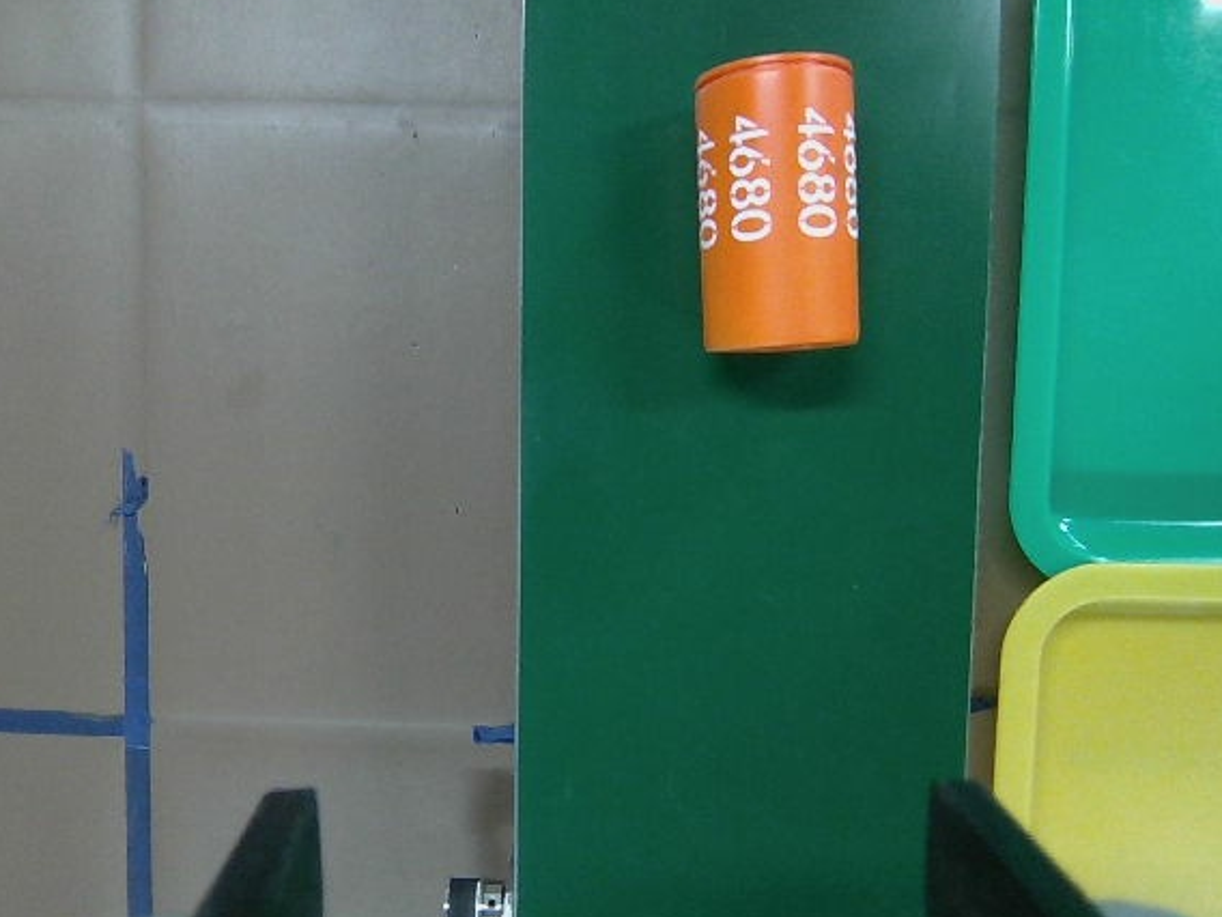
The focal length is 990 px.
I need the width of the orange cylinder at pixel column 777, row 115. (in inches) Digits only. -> 1.8
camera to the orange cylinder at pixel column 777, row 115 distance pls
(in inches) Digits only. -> 11.3
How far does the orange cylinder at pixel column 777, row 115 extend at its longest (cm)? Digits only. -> 8.4
